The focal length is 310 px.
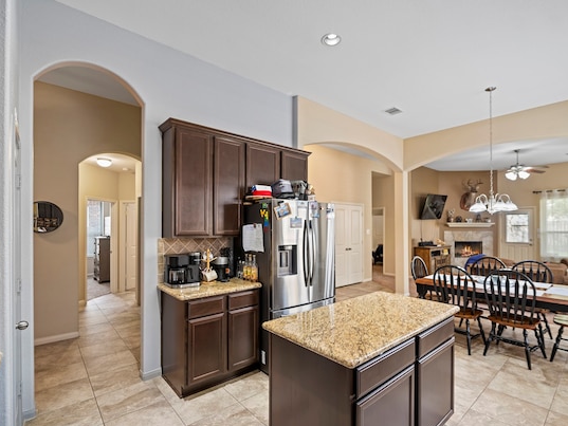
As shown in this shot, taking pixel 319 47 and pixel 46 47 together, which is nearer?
pixel 46 47

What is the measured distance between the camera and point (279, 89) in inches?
161

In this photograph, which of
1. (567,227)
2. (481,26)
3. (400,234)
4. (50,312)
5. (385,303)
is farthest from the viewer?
(567,227)

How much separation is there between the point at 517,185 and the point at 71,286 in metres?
10.9

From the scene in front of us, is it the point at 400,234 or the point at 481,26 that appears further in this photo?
the point at 400,234

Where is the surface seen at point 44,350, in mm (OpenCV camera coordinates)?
(-2813, 1629, 3836)

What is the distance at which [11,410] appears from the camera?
4.53ft

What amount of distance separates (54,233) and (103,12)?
2.88 m

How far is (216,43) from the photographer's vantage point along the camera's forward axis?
316 centimetres

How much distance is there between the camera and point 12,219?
4.92 feet

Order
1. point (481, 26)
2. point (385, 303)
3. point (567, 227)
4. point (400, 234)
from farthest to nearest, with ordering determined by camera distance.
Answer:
point (567, 227), point (400, 234), point (481, 26), point (385, 303)

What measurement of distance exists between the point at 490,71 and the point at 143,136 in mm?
3855

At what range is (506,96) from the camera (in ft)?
13.6

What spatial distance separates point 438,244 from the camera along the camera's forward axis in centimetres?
910

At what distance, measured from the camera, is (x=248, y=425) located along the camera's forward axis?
7.67 feet

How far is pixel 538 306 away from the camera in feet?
10.5

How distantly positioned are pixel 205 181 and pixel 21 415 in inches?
88.7

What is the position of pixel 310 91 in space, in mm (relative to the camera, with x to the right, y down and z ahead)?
(363, -1615, 4166)

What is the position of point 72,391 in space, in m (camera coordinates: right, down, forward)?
(-1.86, 1.58, 2.85)

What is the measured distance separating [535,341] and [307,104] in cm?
432

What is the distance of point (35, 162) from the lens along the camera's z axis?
13.5 ft

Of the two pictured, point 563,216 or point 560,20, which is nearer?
point 560,20

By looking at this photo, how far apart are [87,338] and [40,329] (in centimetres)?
53
